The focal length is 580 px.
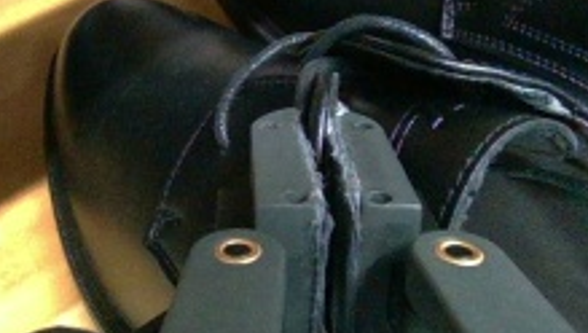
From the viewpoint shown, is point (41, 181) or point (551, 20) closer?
point (551, 20)

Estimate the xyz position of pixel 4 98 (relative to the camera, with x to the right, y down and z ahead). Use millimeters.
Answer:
(-134, -32, 259)

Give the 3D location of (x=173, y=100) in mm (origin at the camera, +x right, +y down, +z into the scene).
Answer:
(-35, -19, 166)

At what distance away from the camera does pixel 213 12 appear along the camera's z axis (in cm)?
30.4

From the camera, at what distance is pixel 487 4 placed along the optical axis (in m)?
0.17

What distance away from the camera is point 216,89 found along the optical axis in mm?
160

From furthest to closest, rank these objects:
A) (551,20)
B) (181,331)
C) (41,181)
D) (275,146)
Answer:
(41,181) → (551,20) → (275,146) → (181,331)

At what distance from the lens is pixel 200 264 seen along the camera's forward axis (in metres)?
0.07

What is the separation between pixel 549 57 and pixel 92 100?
0.457ft

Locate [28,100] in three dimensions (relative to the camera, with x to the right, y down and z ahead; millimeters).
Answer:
(-122, -30, 259)

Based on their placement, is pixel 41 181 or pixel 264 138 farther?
pixel 41 181

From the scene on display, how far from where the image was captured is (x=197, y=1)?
30.8 cm

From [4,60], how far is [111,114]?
129mm

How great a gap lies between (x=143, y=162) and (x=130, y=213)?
0.01 meters

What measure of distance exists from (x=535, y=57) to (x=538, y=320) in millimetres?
111

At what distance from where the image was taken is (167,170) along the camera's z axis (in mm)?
144

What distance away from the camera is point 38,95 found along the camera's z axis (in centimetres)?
26.2

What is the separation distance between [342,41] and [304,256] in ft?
0.22

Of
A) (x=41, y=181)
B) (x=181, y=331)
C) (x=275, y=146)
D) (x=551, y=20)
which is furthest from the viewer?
(x=41, y=181)

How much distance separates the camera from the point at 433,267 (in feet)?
0.23

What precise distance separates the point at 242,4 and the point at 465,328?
8.01 inches

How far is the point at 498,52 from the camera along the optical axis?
0.537 feet
